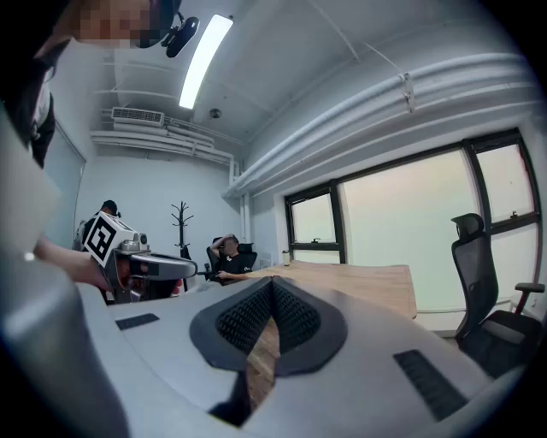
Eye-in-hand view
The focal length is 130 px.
The spot at <279, 205> sits 2.16 metres from the camera.
Measured from the camera, the spot at <244, 219> is 2.52 metres away.
The spot at <385, 247> lies at roughly 1.16 metres from the camera.
The spot at <237, 116> is at a depth of 1.98 metres.
